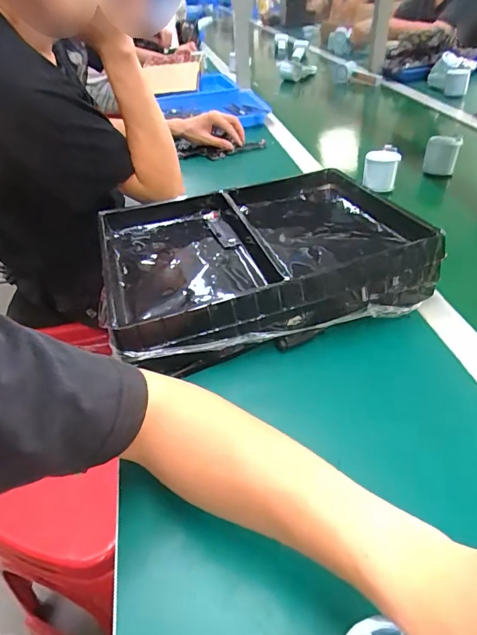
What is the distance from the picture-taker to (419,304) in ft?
1.678

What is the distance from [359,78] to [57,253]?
115.6cm

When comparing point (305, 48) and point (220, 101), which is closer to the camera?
point (220, 101)

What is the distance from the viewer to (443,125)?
1266mm

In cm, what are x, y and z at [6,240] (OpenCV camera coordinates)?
(-41.5, -13.9, 78.0)

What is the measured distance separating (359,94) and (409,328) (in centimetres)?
129.4

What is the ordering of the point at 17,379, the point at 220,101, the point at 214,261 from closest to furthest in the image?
the point at 17,379 < the point at 214,261 < the point at 220,101

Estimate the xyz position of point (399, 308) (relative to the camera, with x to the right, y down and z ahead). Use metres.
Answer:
(0.185, -0.010, 0.501)

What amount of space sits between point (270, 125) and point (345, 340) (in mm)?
855

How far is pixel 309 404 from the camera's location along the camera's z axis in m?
0.490

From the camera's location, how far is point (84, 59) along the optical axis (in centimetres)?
179.7

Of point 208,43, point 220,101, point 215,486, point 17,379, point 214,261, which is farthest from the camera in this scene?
point 208,43

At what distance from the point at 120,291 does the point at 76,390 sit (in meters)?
0.230

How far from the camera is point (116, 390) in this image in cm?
30.9

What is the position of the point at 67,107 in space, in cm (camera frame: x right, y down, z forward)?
(-25.6, -31.4, 65.0)

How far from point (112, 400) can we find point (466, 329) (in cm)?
39.7

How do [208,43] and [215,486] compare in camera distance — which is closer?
[215,486]

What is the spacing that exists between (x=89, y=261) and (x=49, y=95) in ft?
0.856

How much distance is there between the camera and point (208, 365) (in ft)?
1.525

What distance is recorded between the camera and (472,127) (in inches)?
41.03

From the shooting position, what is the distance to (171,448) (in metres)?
0.305

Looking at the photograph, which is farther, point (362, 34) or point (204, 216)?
point (362, 34)

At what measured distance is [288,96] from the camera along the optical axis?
1635 millimetres
